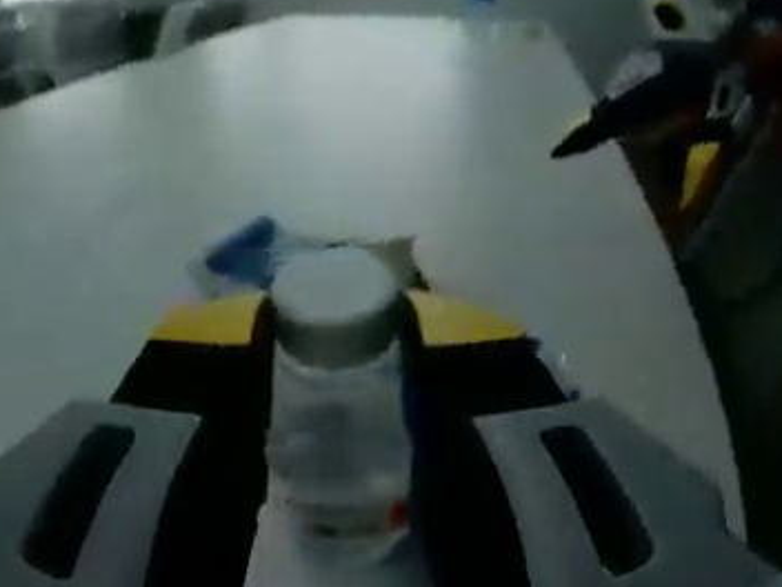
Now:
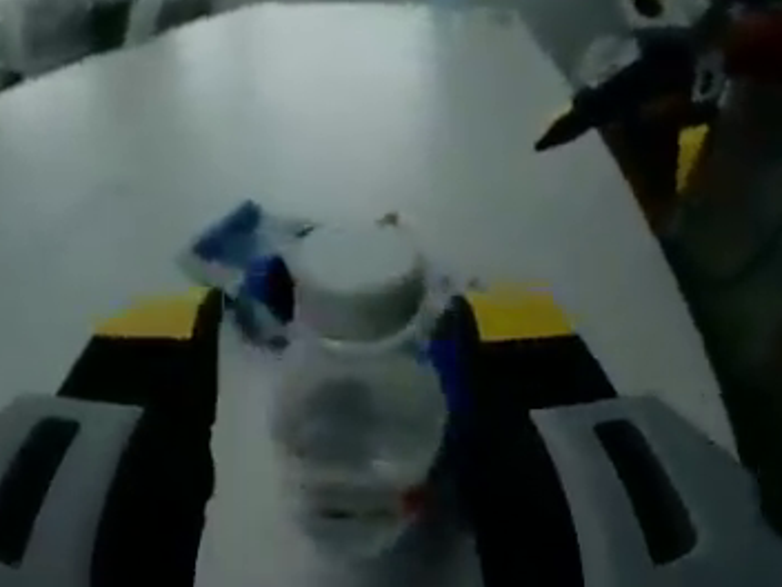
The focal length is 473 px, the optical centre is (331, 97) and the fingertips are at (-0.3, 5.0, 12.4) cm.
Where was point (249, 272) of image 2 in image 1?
[262, 287]
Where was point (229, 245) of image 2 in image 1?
[240, 260]
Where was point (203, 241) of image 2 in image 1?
[214, 255]
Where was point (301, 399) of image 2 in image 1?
[283, 423]
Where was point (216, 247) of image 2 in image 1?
[226, 262]
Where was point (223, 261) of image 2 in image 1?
[233, 275]
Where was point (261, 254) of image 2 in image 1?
[271, 270]
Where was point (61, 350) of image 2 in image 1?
[85, 357]
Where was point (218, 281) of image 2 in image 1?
[237, 292]
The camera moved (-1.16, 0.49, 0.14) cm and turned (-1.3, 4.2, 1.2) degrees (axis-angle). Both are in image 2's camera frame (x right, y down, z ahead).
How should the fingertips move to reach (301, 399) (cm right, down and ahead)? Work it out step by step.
Same point in image 1: (283, 423)
Lens distortion: significant, but it mostly cancels in the depth
Without the rotation = (283, 423) rotated by (1.3, -4.2, -1.2) degrees = (255, 412)
Disparity in x = 255 - 301 = -46 px
Pixels from centre = 255 - 331 = -76 px
Depth = (focal length · move right - pixels from centre · move ahead) / disparity = (473 · (-1.16) - (-76) · 0.14) / (-46) = (-548.68 - (-10.64)) / (-46) = -538.04 / (-46) = 11.7 cm
Right of the camera ≈ -0.9 cm
Down from the camera ≈ 8.8 cm
From the fingertips = (right, down, depth) - fingertips = (-0.9, 8.8, 11.7) - (-0.3, 5.0, 12.4) = (-0.6, 3.8, -0.7) cm
Would the fingertips close on that exact spot? no
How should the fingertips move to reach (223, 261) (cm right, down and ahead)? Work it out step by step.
Same point in image 1: (233, 275)
Lens distortion: too large to triangulate
Estimated depth ≈ 34.3 cm
Right of the camera ≈ -8.3 cm
Down from the camera ≈ 12.6 cm
From the fingertips = (right, down, depth) - fingertips = (-8.3, 12.6, 34.3) - (-0.3, 5.0, 12.4) = (-8.0, 7.6, 21.9) cm
Would the fingertips close on that exact spot? no
